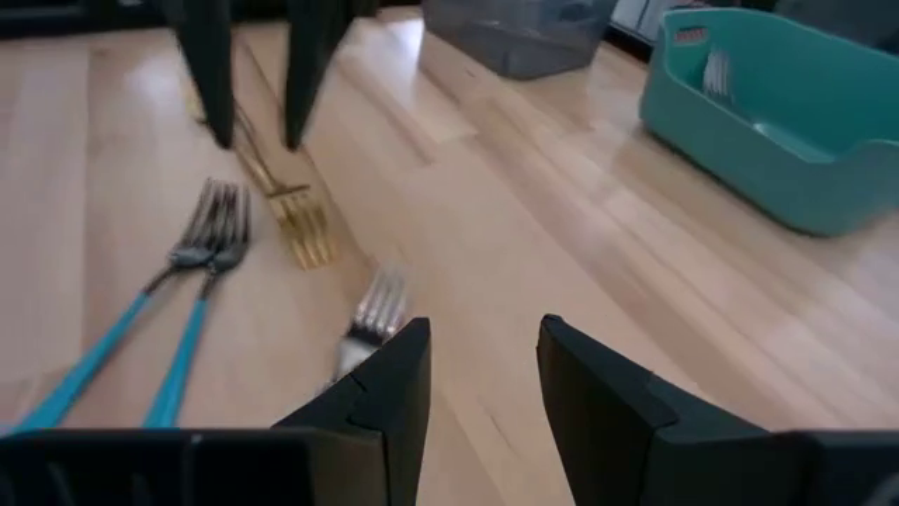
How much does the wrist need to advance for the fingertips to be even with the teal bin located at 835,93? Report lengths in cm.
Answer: 28.6cm
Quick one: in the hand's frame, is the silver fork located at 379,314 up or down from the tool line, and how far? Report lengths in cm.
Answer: 5.2cm down
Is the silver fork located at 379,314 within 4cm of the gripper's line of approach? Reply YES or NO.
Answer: NO
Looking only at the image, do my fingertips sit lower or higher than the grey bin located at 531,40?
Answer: lower
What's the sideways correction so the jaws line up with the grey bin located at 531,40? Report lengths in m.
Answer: 0.065m right
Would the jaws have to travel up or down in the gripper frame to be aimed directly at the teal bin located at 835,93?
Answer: up
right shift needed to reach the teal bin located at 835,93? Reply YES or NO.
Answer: YES
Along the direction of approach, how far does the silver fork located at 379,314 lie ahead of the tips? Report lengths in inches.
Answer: 4.3in
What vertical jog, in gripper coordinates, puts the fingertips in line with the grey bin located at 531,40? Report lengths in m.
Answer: 0.095m up
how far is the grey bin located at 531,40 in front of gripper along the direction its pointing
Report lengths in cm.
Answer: 36.2cm
